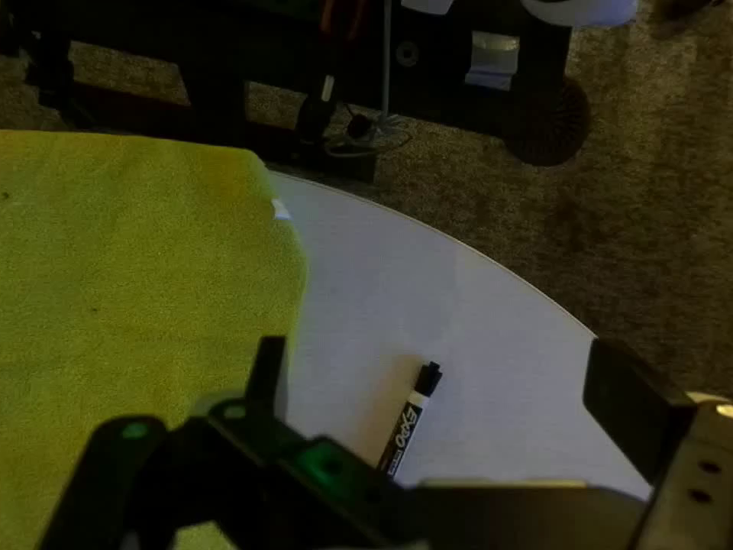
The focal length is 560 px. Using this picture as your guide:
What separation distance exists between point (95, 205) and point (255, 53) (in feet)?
0.57

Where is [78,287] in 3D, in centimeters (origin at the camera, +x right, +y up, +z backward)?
(-22.6, -1.0, -42.6)

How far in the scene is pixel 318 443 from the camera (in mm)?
97

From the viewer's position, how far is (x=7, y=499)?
42.3 centimetres

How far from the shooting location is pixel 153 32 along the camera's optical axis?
42.9cm

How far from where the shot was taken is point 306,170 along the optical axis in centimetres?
106.1

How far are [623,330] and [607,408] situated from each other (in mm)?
1128

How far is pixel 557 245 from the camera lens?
1.16 meters

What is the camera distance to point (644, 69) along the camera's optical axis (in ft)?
3.84

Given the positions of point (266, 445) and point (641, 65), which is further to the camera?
point (641, 65)

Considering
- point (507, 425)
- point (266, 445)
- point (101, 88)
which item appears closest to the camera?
point (266, 445)

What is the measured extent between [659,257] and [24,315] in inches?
45.62

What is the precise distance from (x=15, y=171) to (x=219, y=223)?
0.516ft

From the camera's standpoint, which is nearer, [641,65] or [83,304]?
[83,304]

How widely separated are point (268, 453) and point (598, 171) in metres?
1.20

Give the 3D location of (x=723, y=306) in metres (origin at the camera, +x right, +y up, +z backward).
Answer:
(0.740, -0.066, -1.215)

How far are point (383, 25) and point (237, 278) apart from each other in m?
0.23

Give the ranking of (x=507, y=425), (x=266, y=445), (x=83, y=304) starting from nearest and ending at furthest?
(x=266, y=445)
(x=83, y=304)
(x=507, y=425)

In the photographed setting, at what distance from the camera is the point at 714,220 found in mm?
1204

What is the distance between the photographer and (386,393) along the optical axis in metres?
0.48

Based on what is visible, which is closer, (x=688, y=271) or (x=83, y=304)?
(x=83, y=304)

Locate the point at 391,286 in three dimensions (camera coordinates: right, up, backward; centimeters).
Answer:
(2.1, -0.9, -47.6)

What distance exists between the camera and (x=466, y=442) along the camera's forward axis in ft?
1.63
